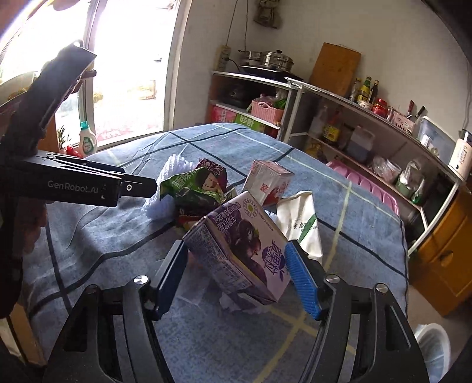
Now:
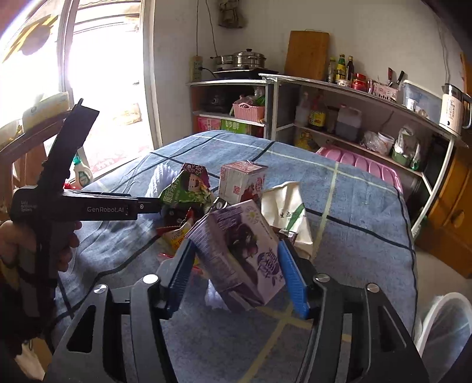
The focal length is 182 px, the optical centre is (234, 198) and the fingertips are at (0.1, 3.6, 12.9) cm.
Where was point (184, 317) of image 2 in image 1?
[199, 315]
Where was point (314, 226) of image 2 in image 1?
[327, 239]
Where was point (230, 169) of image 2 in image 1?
[263, 166]
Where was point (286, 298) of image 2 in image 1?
[299, 306]
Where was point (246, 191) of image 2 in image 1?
[271, 192]
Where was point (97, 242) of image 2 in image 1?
[102, 218]
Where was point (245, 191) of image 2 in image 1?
[271, 192]
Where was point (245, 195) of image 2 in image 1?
[269, 196]
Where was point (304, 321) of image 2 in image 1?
[314, 328]
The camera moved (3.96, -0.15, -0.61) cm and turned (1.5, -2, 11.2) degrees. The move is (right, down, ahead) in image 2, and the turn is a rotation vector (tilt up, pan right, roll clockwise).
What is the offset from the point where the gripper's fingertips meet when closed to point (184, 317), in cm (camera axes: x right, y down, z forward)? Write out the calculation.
Same point in image 1: (199, 315)
Lens distortion: too large to triangulate
Depth: about 13.1 cm
Right of the camera: about -4.5 cm
Down from the camera: about 10.6 cm
From the fingertips = (right, down, depth) - fingertips = (-4.5, 10.6, 13.1) - (0.1, 3.6, 12.9) = (-4.6, 7.0, 0.2) cm
Between the fingers? no
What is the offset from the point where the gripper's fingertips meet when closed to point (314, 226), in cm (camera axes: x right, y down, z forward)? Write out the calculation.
Same point in image 1: (327, 239)
Lens distortion: too large to triangulate
Depth: about 22.0 cm
Right of the camera: about 10.4 cm
Down from the camera: about 3.6 cm
From the fingertips = (right, down, depth) - fingertips = (10.4, 3.6, 22.0) - (0.1, 3.6, 12.9) = (10.3, 0.0, 9.1) cm
Between the fingers? no
